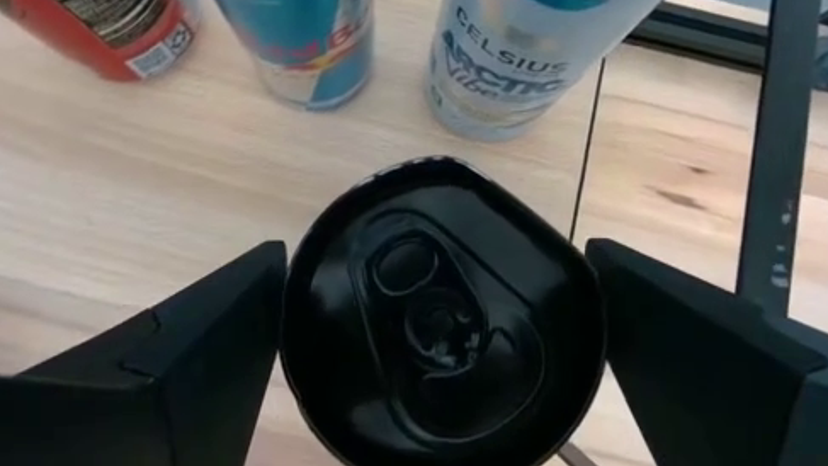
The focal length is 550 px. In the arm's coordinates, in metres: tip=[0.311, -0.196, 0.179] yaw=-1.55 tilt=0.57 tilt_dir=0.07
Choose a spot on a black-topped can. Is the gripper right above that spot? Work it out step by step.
Black-topped can: pixel (437, 305)
Where the gripper would land: (444, 258)
Gap right in the picture ≈ -0.002 m
Gap up in the picture ≈ -0.008 m
Picture right, in the arm's axes = (cos(yaw), sin(yaw)) = (cos(-1.55), sin(-1.55)) = (0.021, -1.000)
Picture up, in the arm's axes = (-sin(yaw), cos(yaw)) = (1.000, 0.021)
Move = gap right × picture right + gap up × picture up = -0.002 × (0.021, -1.000) + (-0.008) × (1.000, 0.021) = (-0.008, 0.002) m
Target = tip + move = (0.311, -0.196) + (-0.008, 0.002) = (0.303, -0.194) m
Distance to move = √((-0.008)² + 0.002²) = 0.008 m
Lined up (within 0.02 m)? 0.008 < 0.02, so yes
